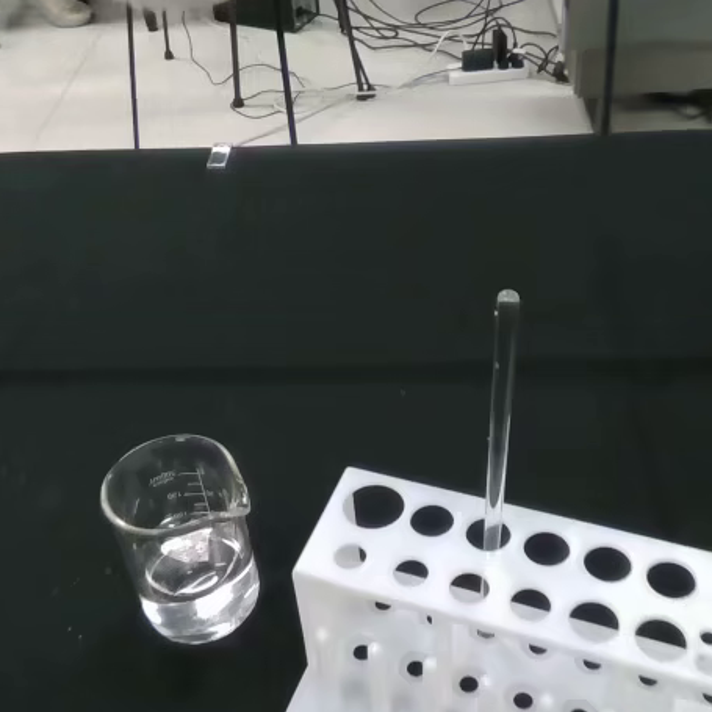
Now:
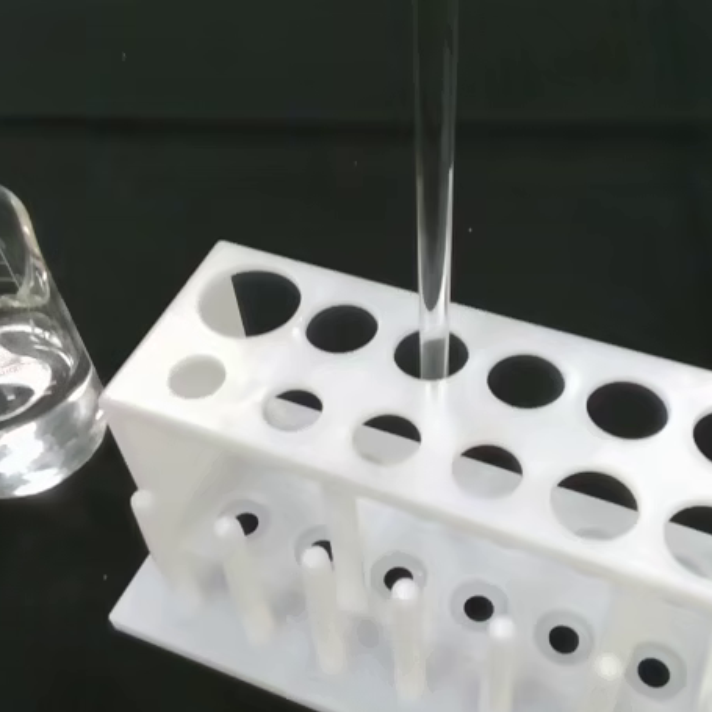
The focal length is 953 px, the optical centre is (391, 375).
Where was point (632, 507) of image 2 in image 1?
[614, 625]
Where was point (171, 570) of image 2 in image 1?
[326, 683]
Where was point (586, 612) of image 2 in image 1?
[591, 698]
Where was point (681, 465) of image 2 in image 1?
[641, 595]
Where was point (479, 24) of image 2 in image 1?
[478, 286]
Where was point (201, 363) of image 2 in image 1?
[350, 547]
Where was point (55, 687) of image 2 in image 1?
out of view
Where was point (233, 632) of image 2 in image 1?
out of view
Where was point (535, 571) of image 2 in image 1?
[558, 674]
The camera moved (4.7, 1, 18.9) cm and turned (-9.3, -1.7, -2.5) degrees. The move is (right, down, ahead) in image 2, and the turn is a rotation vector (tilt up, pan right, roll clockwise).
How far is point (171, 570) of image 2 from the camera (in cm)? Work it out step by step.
Same point in image 1: (326, 683)
Lens distortion: small
Corrected for the turn = (326, 683) rotated by (9.3, 1.7, 2.5) degrees = (347, 517)
Disparity in x = 347 - 171 = 176 px
Pixels from centre = 347 - 391 = -44 px
Depth = (focal length * move right - pixels from centre * move ahead) / disparity = (953 * 4.7 - (-44) * 18.9) / 176 = (4479.1 - (-831.6)) / 176 = 5310.7 / 176 = 30.2 cm
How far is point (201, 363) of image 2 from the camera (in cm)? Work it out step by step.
Same point in image 1: (350, 547)
Lens distortion: small
Corrected for the turn = (350, 547) rotated by (9.3, 1.7, 2.5) degrees = (375, 389)
Disparity in x = 375 - 201 = 174 px
Pixels from centre = 375 - 391 = -16 px
Depth = (focal length * move right - pixels from centre * move ahead) / disparity = (953 * 4.7 - (-16) * 18.9) / 174 = (4479.1 - (-302.4)) / 174 = 4781.5 / 174 = 27.5 cm
